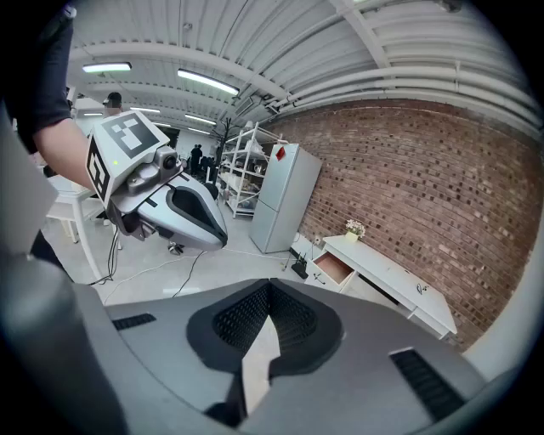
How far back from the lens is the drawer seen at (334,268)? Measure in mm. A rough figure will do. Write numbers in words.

one thousand forty-four millimetres

